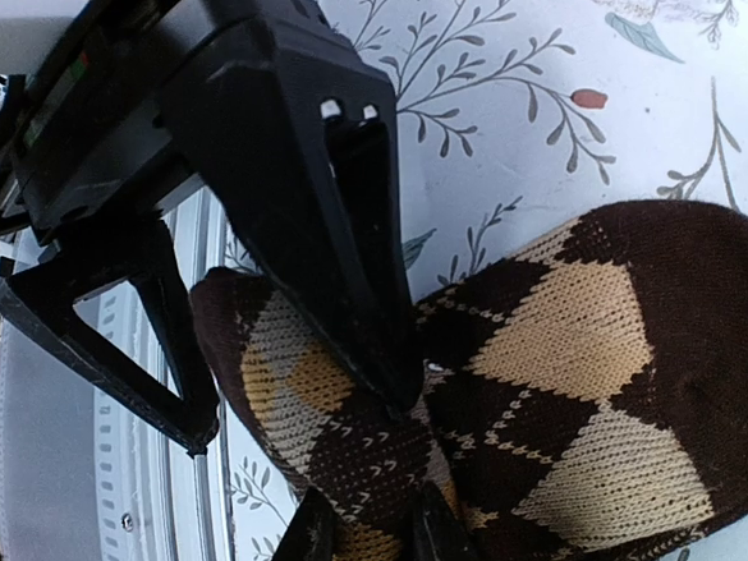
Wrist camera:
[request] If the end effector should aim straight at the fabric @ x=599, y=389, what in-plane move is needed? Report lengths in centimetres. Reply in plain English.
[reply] 4.7 cm right and 3.1 cm up, roughly.
